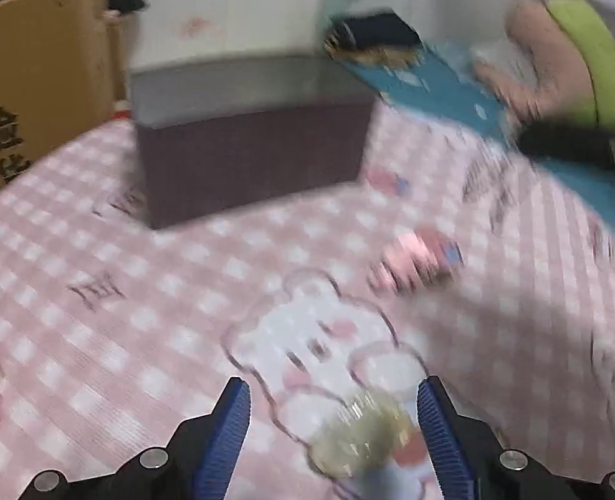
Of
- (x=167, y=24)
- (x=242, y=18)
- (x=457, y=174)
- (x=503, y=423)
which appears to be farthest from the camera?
(x=242, y=18)

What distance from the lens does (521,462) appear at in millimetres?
63

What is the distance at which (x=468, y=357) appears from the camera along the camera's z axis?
17.4 cm

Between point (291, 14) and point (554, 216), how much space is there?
146.2 cm

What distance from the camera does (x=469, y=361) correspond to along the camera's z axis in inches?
6.76

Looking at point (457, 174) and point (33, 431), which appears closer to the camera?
point (33, 431)

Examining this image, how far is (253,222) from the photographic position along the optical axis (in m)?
0.23

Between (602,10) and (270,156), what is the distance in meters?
1.99

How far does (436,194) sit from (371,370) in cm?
15.4

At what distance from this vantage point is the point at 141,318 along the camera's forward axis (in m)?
0.17

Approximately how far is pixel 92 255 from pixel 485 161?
1.054 ft

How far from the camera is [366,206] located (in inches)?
9.75

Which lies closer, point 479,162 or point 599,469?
point 599,469

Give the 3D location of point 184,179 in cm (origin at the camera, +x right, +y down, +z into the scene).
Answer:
(-6.6, -3.9, 19.8)

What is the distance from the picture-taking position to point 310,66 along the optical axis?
0.807 ft

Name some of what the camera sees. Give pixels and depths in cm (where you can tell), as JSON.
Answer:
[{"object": "pale yellowish bead bracelet", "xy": [359, 435]}, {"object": "box", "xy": [255, 164], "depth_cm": 21.2}]

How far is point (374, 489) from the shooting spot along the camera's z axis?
12.6 cm

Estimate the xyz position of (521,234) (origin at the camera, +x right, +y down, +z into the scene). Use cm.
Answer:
(15.5, -1.4, 25.0)
